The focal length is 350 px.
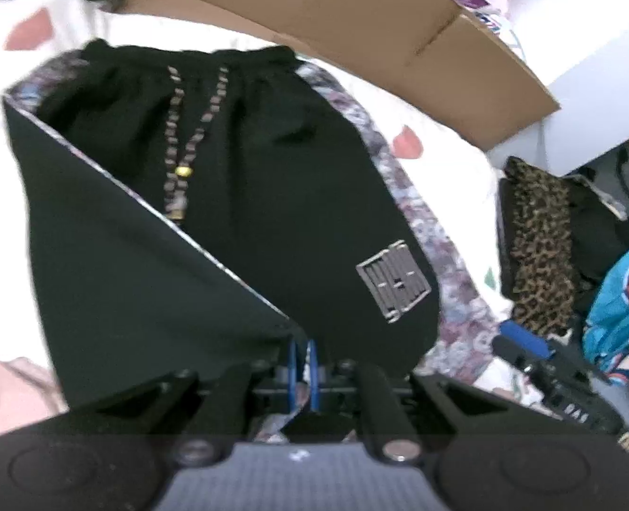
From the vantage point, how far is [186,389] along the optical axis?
8.2 centimetres

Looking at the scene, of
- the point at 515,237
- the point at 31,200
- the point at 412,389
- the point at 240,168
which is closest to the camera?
the point at 412,389

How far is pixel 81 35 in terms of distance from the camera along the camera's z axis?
0.292m

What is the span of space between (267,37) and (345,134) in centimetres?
23.4

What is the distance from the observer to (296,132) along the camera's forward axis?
0.379 meters

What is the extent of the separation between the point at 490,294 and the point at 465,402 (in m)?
0.447

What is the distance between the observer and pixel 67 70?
263 mm

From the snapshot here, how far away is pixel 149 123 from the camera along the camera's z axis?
307 mm

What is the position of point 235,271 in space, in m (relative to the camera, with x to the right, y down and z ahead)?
(-0.071, 0.014, 0.307)

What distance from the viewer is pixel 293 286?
32.6cm

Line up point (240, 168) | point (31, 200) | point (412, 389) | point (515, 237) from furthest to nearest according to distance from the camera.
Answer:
point (515, 237) > point (240, 168) > point (31, 200) > point (412, 389)

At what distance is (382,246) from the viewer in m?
0.392

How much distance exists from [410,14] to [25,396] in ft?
2.113

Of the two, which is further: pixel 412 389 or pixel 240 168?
pixel 240 168

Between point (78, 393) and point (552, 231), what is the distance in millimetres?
674

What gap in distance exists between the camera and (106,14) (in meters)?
0.317

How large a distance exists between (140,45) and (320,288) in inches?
14.61

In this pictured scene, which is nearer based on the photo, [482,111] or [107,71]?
[107,71]

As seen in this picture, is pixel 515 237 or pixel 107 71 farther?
pixel 515 237

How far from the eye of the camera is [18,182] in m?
0.236

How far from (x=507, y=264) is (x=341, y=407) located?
495mm

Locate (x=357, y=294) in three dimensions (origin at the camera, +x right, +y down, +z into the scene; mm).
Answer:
(44, 40, 357)

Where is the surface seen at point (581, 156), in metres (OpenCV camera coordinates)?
(0.549, -0.203, 0.538)
